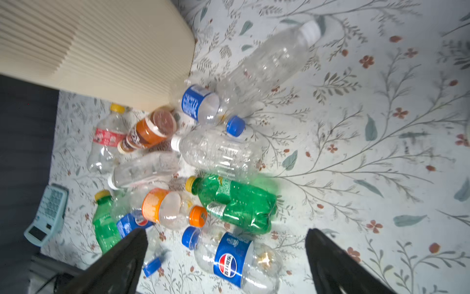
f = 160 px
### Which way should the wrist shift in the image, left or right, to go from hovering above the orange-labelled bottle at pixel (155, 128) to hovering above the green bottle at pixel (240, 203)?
right

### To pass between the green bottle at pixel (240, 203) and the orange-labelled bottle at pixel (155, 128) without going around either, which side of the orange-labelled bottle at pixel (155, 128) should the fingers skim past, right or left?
right

